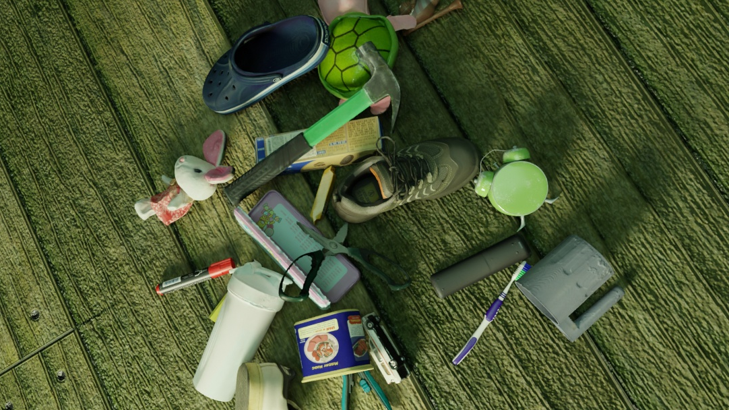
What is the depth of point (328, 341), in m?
0.922
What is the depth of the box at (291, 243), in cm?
97.7
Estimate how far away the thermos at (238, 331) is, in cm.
99.2
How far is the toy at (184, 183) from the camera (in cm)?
103.9
